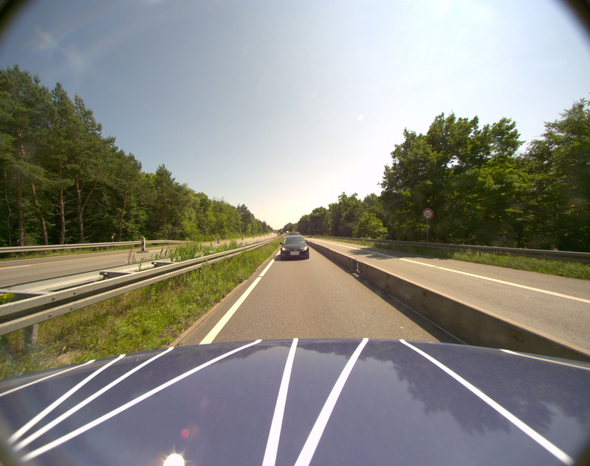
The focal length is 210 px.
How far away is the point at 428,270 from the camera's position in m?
8.67

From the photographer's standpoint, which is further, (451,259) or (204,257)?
(451,259)

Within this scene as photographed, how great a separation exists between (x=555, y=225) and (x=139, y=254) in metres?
32.0

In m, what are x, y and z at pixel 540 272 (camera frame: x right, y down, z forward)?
(8.53, 1.30, 7.24)

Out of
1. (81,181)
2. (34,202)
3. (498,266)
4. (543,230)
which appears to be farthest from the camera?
(81,181)

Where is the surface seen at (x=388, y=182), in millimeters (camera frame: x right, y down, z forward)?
(8894, -5081, 20014)

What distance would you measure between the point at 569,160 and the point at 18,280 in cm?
3334

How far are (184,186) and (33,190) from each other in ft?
63.9

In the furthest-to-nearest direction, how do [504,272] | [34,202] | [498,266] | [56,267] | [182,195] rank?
[182,195]
[34,202]
[56,267]
[498,266]
[504,272]

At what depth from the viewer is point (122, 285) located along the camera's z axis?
366 centimetres

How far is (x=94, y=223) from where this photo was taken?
22408 millimetres

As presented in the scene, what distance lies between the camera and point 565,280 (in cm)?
640

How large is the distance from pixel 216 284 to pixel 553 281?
10046 millimetres

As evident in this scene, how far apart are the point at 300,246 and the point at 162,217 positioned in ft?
108

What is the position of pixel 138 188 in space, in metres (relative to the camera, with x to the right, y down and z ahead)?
(-18.72, -5.50, 24.55)

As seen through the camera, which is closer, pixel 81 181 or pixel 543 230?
pixel 543 230

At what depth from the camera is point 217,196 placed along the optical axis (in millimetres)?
75103

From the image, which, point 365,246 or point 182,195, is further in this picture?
point 182,195

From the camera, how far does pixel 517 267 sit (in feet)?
26.1

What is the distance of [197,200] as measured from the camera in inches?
1613

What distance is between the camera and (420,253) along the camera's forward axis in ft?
46.2

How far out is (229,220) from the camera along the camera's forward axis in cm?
7879

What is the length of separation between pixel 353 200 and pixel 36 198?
65390 millimetres
